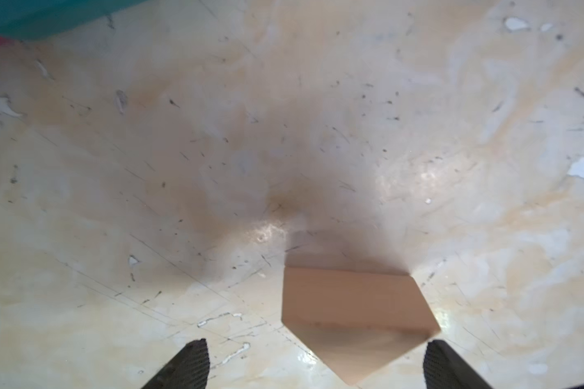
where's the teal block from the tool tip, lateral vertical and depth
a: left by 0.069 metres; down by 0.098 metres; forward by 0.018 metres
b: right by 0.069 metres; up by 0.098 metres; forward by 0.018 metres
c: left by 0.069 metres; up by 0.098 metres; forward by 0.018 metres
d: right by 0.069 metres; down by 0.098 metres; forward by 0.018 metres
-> c
